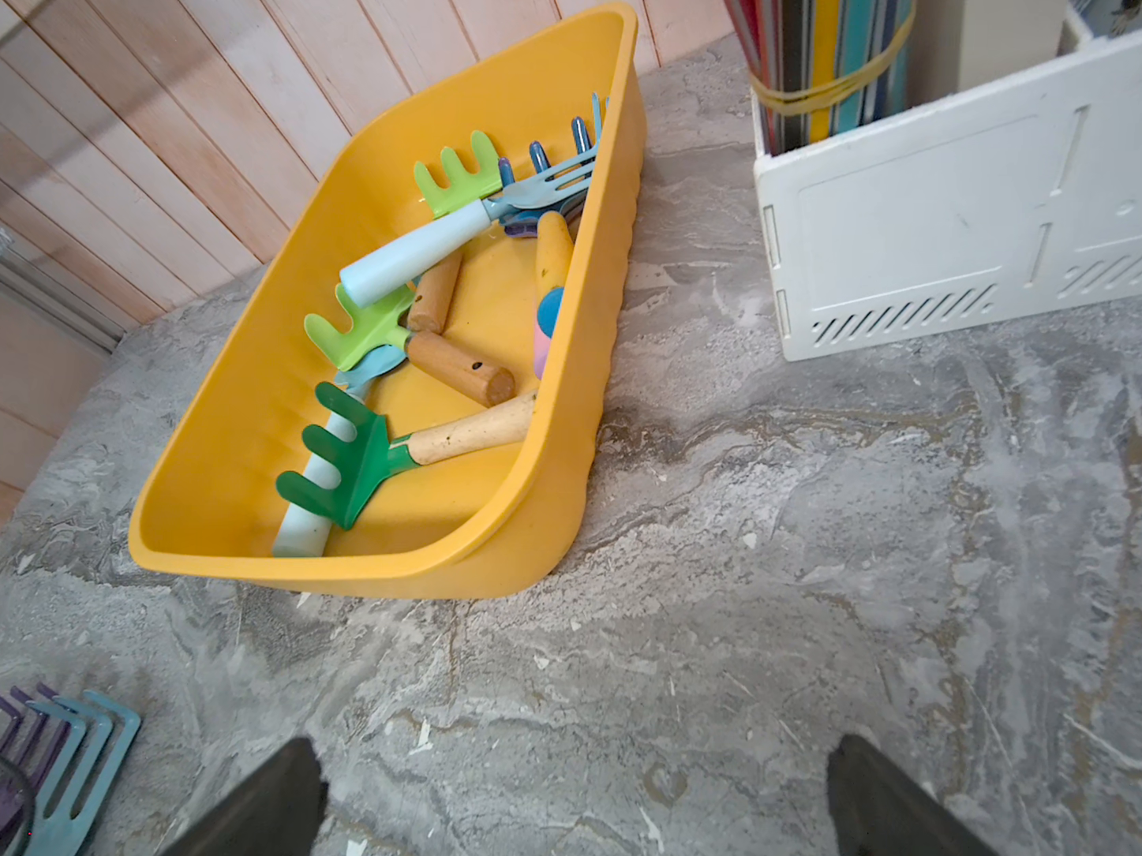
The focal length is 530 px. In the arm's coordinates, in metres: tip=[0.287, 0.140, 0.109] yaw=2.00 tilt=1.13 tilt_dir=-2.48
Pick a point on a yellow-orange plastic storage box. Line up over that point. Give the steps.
Yellow-orange plastic storage box: at (464, 554)
Where the gripper would land: (718, 812)
Error right in the image ≈ -0.057 m
Error up in the image ≈ 0.063 m
Image right, in the arm's axes = (cos(yaw), sin(yaw)) = (cos(2.00), sin(2.00)) = (-0.416, 0.909)
Image up, in the arm's axes = (-sin(yaw), cos(yaw)) = (-0.909, -0.416)
Move = error right × image right + error up × image up = -0.057 × (-0.416, 0.909) + 0.063 × (-0.909, -0.416) = (-0.034, -0.078) m
New position = tip + move = (0.287, 0.140) + (-0.034, -0.078) = (0.253, 0.062) m
Length of the move = √((-0.034)² + (-0.078)²) = 0.085 m
Lined up before moving (within 0.02 m)? 0.085 ≥ 0.02, so no
